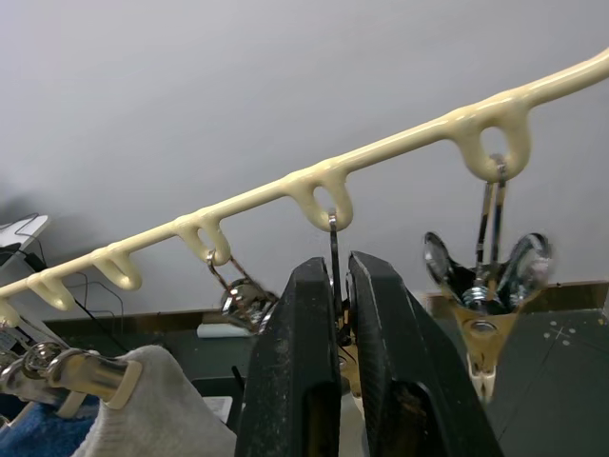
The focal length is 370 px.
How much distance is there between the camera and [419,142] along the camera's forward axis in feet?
0.360

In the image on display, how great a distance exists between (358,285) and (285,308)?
21 millimetres

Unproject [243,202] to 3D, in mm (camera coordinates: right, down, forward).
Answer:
(-21, -9, 130)

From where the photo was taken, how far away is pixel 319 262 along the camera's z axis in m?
0.095

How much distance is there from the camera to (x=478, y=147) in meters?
0.110

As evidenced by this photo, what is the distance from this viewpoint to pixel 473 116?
10.4cm

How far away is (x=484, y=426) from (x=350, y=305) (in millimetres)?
42

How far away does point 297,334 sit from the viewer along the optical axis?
6.8cm

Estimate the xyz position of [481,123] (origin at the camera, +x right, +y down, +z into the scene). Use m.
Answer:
(0.050, -0.029, 0.104)

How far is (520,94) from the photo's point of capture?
101 millimetres

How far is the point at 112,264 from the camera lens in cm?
15.2

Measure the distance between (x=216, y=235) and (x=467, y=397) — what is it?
0.332ft

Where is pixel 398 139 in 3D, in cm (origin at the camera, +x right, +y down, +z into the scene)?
(2.8, -2.6, 11.1)

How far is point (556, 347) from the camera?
906 mm

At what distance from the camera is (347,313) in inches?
3.77

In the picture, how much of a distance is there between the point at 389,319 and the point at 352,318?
0.020 m
